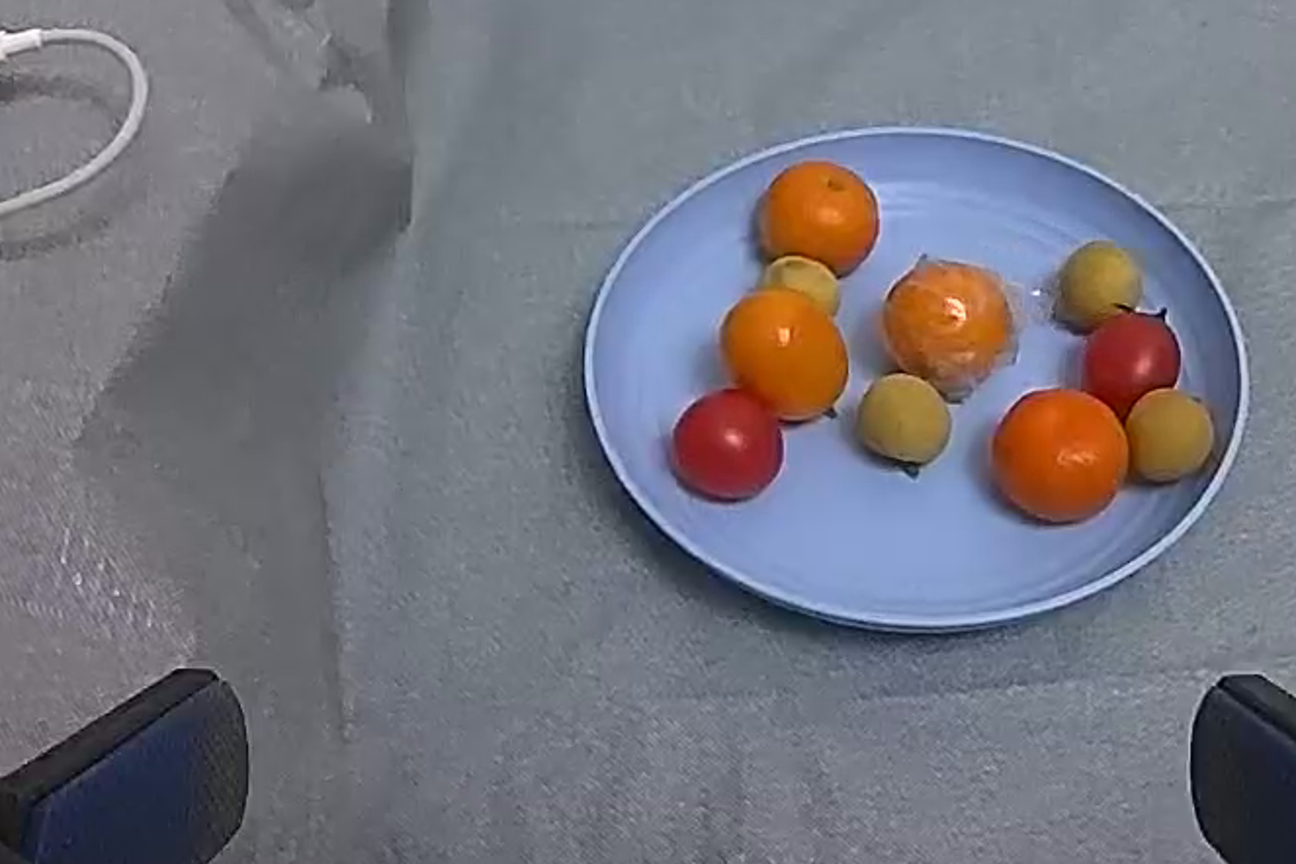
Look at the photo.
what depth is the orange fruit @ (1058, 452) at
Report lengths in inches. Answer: roughly 15.5in
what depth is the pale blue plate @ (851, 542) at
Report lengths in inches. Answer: roughly 15.9in
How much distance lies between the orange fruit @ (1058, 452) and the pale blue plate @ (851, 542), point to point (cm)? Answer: roughly 6.3cm
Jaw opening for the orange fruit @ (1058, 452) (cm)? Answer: roughly 3.8cm
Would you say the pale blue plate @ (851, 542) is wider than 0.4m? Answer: no
